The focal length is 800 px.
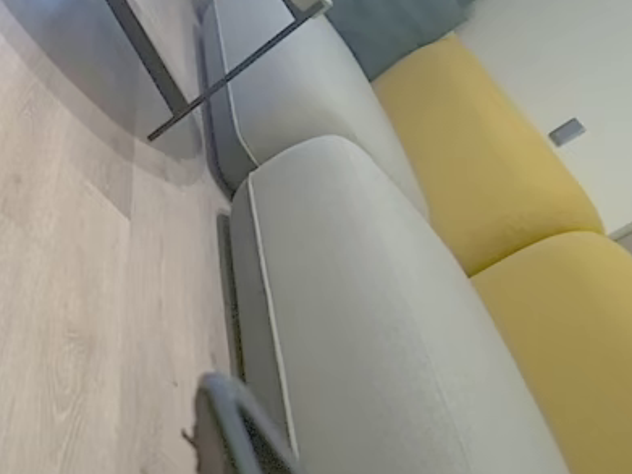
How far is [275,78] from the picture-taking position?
2122mm

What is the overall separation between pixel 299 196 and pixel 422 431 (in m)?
0.709

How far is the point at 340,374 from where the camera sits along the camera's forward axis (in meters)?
1.276

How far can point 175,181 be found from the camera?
5.847 feet

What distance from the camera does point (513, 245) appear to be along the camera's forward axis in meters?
2.256

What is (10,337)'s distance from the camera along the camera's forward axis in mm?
914

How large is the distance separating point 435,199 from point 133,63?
95.5 centimetres

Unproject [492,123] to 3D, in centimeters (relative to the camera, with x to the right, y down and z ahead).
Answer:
(48.2, -32.7, 260.0)

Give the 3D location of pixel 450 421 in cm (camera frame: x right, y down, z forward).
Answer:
(17.1, 24.6, 114.2)

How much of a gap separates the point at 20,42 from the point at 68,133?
222mm

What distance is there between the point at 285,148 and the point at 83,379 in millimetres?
1091

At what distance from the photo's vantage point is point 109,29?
1991 millimetres

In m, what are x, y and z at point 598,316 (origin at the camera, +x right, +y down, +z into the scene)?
(0.592, 0.179, 1.986)

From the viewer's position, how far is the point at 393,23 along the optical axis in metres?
3.152

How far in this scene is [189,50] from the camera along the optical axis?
2629 millimetres

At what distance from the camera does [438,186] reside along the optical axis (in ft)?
8.211
